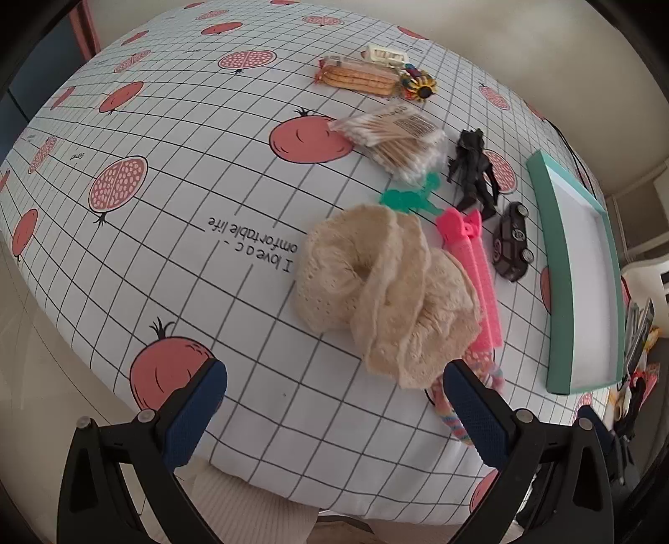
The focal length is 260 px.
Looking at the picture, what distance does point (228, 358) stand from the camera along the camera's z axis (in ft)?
0.425

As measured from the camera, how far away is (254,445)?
12.0 cm

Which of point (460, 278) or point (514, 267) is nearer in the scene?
point (460, 278)

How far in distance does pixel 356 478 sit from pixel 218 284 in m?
0.142

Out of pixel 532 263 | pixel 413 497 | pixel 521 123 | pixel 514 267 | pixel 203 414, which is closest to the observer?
pixel 203 414

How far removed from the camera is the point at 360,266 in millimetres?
132

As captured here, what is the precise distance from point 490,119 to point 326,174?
0.244 m

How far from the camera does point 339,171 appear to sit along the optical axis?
165 millimetres

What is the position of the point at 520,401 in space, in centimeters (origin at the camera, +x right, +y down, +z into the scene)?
(14.8, 9.1, 14.8)

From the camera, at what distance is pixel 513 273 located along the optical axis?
15.7cm

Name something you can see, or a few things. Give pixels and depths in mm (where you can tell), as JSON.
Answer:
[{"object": "table", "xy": [167, 201], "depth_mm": 143}, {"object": "pastel braided hair tie", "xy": [450, 414]}, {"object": "cream lace scrunchie", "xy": [376, 284]}]

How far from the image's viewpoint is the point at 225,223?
14.6 centimetres

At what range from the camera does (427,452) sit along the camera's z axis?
0.132 metres

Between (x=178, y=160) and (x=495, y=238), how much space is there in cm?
25.1

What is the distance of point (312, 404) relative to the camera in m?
0.131

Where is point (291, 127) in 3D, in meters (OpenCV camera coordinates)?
(-0.033, -0.123, 0.169)

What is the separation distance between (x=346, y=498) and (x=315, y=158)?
0.744 feet

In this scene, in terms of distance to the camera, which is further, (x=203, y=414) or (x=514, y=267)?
(x=514, y=267)
